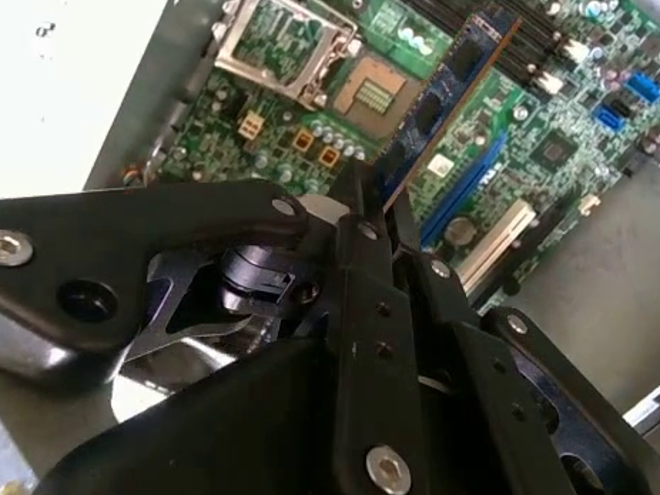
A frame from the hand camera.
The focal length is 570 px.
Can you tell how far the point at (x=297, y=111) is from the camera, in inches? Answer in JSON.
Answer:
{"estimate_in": 12.9}
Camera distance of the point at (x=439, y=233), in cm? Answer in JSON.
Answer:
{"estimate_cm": 36.5}
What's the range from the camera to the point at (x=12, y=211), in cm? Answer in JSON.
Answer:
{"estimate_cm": 7.8}
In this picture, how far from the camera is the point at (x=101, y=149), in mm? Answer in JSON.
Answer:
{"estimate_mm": 196}
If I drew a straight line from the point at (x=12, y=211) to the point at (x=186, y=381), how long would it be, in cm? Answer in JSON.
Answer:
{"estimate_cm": 17.4}
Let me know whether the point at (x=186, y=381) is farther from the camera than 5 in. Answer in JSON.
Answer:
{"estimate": true}
